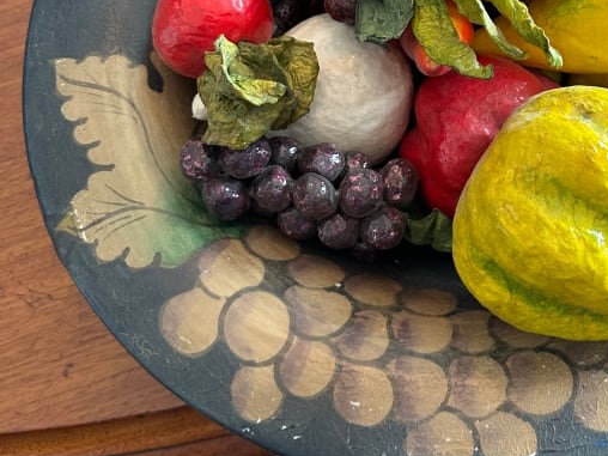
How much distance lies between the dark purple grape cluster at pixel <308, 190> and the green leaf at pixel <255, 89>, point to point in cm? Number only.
5
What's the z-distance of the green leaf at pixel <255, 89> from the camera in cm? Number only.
54
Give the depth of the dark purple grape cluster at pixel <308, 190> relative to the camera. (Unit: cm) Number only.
55
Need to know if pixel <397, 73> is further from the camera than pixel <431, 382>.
Yep.
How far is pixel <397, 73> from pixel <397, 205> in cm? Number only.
6
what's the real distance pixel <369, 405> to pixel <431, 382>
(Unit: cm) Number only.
3
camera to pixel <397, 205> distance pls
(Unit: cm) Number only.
57
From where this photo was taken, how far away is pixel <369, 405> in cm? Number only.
51
